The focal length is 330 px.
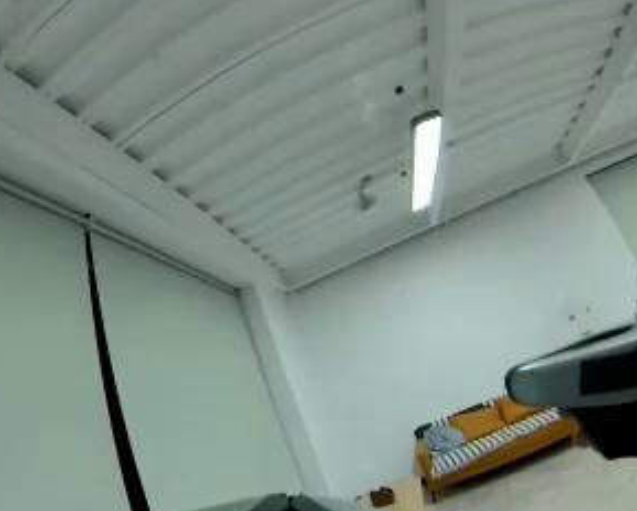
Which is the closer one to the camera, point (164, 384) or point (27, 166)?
point (27, 166)

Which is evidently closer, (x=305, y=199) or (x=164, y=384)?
(x=164, y=384)

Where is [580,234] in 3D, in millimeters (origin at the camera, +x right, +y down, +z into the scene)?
(3442, -420, 3922)

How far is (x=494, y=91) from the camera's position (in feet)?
8.79

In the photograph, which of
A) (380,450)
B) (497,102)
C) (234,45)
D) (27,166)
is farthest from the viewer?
(380,450)

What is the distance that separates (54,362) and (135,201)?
3.722 feet

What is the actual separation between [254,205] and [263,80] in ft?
3.91

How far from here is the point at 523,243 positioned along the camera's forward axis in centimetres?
403.6

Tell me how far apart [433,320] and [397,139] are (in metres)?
2.18

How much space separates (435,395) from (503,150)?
2917 mm

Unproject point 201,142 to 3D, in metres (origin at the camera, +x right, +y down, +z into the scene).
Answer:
(-0.730, -0.750, 2.081)

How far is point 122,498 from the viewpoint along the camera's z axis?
996 mm

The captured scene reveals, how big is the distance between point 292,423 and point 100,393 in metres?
2.00

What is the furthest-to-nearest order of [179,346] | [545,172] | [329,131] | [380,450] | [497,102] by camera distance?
[545,172], [380,450], [497,102], [329,131], [179,346]

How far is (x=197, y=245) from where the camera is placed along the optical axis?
2476 millimetres

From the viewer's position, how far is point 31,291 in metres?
1.13

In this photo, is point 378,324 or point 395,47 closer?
point 395,47

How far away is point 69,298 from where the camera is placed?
1.32m

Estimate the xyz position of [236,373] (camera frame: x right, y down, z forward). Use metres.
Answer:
(-0.662, 0.948, 2.523)

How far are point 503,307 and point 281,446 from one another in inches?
120.74

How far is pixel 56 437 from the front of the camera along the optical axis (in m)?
0.89

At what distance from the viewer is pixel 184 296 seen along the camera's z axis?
2.35 m

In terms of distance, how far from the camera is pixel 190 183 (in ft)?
7.72
